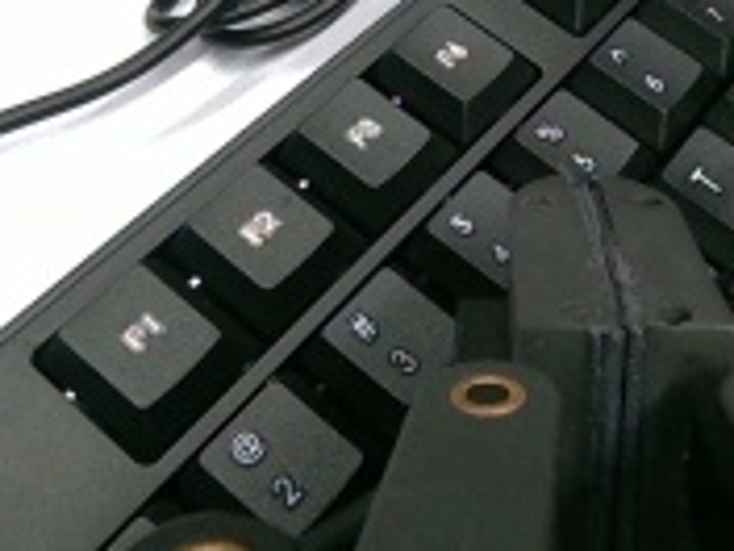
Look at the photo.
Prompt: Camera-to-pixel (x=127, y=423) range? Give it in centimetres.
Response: 10.7 cm.

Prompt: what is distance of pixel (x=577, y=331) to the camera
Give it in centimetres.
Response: 7.1 cm.

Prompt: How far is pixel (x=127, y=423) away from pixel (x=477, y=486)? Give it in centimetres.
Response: 5.9 cm.

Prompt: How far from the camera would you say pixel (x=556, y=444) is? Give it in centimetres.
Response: 6.1 cm.

